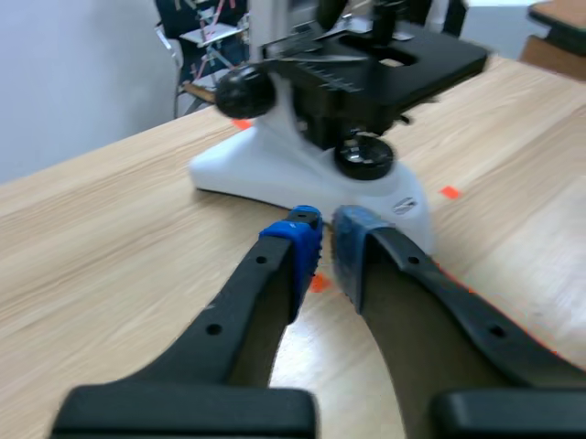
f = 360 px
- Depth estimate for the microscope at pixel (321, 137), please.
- Roughly 369 millimeters from the viewpoint.
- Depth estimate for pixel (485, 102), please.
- Roughly 595 millimeters from the viewpoint.
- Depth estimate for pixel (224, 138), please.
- Roughly 540 millimeters from the viewpoint.
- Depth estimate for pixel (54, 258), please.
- Roughly 389 millimeters from the viewpoint.
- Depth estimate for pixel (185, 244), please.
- Roughly 397 millimeters from the viewpoint.
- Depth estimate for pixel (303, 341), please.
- Roughly 315 millimeters from the viewpoint.
